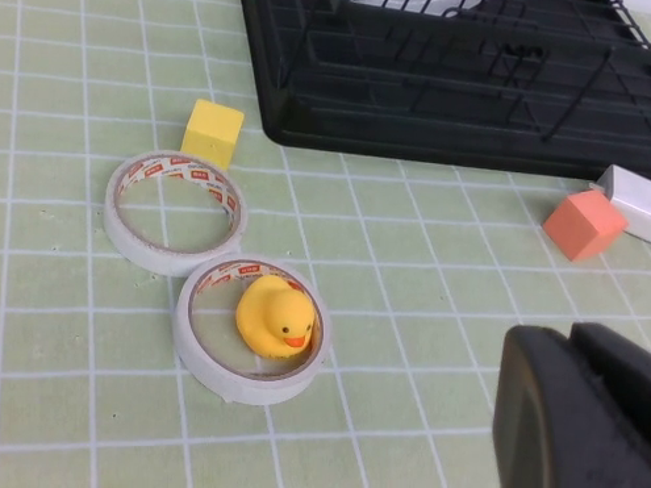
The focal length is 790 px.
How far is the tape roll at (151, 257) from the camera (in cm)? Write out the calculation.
Physical size ≈ 9.0 cm
Edge pixels: (106, 192), (241, 237)
Size in the image = √((241 − 106)² + (237 − 192)²) = 142 px
Depth = focal length × physical size / size in the image = 790 × 9.0 / 142 = 50.1 cm
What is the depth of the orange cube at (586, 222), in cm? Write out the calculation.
Physical size ≈ 5.0 cm
Edge pixels: (561, 248), (608, 201)
Size in the image = √((608 − 561)² + (248 − 201)²) = 66 px
Depth = focal length × physical size / size in the image = 790 × 5.0 / 66 = 59.8 cm
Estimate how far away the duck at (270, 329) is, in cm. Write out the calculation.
Physical size ≈ 4.5 cm
Edge pixels: (258, 355), (293, 285)
Size in the image = √((293 − 258)² + (355 − 285)²) = 78 px
Depth = focal length × physical size / size in the image = 790 × 4.5 / 78 = 45.6 cm
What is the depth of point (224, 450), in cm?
42.6
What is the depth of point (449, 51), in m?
0.738
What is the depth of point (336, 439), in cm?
44.8
